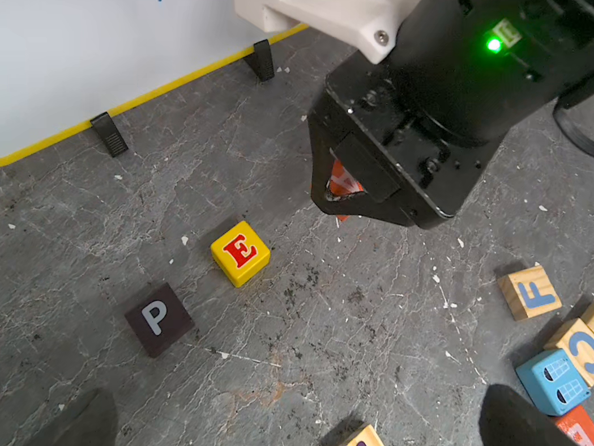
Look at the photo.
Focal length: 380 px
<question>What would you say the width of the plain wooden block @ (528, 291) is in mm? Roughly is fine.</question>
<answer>34 millimeters.</answer>
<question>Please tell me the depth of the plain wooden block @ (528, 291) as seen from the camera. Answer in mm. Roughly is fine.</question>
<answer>267 millimeters.</answer>
